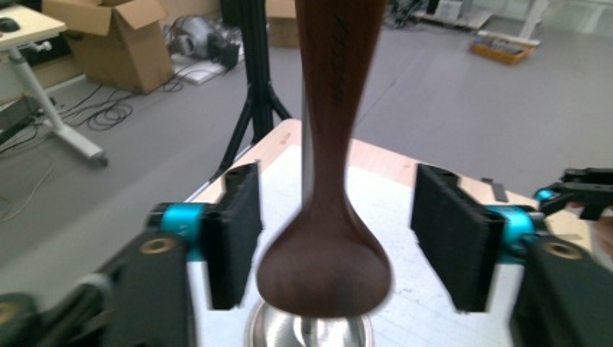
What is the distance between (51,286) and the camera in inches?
41.43

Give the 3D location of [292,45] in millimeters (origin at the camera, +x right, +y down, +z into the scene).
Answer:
(-116, -1059, 2591)

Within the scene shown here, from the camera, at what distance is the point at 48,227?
1.234m

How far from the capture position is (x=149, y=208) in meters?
1.317

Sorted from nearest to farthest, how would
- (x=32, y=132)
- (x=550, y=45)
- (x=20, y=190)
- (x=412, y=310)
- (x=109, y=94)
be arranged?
1. (x=412, y=310)
2. (x=20, y=190)
3. (x=32, y=132)
4. (x=109, y=94)
5. (x=550, y=45)

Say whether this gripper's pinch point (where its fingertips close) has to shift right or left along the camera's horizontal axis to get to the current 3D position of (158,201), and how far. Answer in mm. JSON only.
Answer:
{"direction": "left", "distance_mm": 650}

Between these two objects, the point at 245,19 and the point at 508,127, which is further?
the point at 508,127

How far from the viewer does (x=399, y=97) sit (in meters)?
2.096

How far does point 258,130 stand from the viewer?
5.111ft

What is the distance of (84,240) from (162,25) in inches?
73.36

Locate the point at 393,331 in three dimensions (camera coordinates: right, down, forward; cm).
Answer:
(10.4, 18.8, 37.1)

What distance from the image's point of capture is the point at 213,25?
232.6cm

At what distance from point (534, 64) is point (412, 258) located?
288.5 cm

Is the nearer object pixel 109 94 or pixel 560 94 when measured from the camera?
pixel 109 94

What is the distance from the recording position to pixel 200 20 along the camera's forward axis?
87.85 inches

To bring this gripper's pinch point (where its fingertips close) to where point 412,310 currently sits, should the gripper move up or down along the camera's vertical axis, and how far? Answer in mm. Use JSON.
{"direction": "down", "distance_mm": 163}

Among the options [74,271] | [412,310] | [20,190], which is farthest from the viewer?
[20,190]

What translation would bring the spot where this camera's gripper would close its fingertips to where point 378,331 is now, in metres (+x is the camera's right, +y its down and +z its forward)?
(0.075, 0.181, 0.258)

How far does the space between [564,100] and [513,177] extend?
1057 mm

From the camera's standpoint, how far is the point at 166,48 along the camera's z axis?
2191 mm

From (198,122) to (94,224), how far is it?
0.777 m

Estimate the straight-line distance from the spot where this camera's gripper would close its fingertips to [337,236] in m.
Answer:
0.022

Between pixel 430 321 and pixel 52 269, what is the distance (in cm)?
128.1

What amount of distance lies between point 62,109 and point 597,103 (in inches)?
134.81

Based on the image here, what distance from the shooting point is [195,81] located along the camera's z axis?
211.6 cm

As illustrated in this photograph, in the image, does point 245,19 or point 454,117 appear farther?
point 454,117

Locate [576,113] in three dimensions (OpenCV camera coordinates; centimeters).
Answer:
(172.3, -38.4, 199.0)
